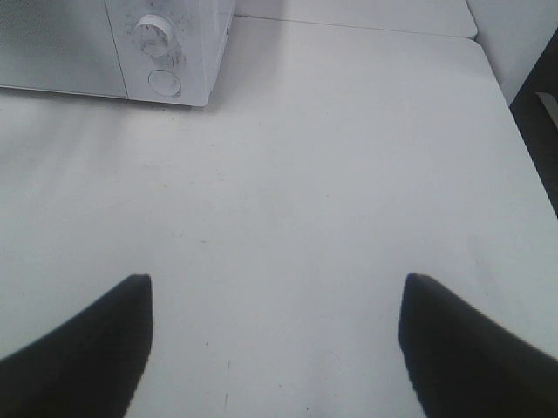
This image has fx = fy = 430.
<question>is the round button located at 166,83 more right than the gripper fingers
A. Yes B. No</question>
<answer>B. No</answer>
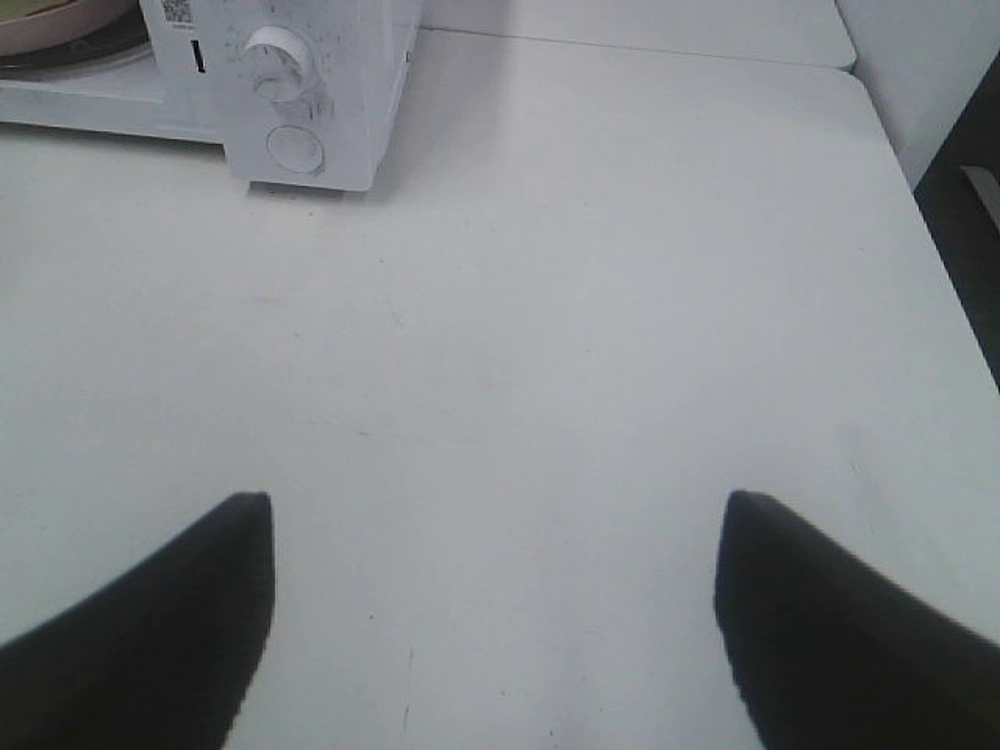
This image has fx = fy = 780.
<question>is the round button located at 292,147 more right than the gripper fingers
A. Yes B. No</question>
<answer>B. No</answer>
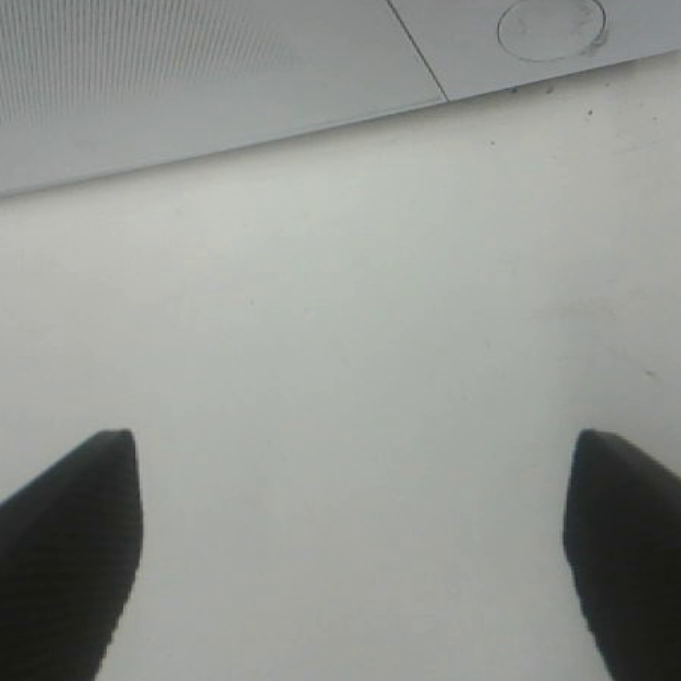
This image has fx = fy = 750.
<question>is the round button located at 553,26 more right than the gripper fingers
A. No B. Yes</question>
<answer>B. Yes</answer>
